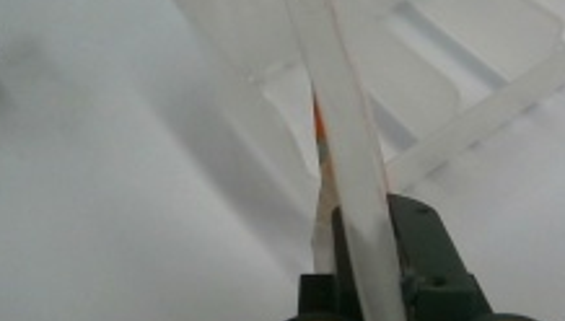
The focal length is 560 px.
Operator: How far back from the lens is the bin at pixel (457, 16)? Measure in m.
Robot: 0.373 metres
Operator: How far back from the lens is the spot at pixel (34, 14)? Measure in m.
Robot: 0.448 metres
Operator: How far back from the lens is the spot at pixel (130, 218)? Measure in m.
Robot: 0.331 metres
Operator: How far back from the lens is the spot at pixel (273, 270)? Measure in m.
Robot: 0.300 metres
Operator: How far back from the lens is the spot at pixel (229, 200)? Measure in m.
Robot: 0.329 metres
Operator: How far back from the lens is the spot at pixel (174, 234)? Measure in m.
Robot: 0.321 metres
